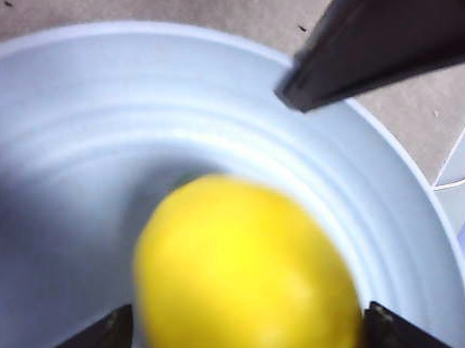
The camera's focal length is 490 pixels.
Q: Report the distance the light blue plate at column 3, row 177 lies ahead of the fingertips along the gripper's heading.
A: About 0.072m
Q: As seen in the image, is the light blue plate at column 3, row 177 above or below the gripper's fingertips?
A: Above
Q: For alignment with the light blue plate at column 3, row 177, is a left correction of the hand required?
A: Yes
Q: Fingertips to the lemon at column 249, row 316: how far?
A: About 0.017m
